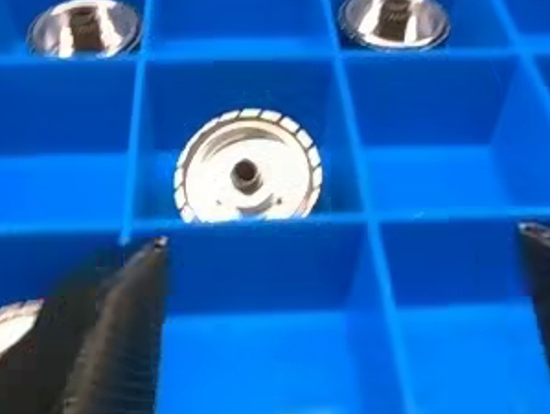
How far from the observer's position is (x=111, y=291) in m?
0.082

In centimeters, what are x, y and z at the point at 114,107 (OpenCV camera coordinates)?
(-4.4, -2.7, 19.7)

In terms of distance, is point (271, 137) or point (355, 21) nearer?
point (271, 137)

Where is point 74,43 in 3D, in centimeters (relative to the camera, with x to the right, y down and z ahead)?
(-6.0, -4.9, 21.4)

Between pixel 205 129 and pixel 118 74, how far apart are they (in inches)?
1.14

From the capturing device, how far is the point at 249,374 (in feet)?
0.554

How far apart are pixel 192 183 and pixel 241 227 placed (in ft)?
0.083

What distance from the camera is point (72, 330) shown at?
0.075 metres

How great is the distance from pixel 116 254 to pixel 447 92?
0.137m

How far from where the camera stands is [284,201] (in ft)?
0.573

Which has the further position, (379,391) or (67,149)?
(67,149)

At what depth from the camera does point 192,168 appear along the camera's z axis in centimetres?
18.0

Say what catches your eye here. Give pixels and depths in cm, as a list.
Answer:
- metal roller [249,168]: 17.8 cm

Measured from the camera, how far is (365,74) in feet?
0.657

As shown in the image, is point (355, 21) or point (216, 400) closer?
point (216, 400)

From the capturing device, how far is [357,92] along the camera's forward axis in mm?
204

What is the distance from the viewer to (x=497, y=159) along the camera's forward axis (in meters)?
0.212

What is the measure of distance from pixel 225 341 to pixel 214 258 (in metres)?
0.022
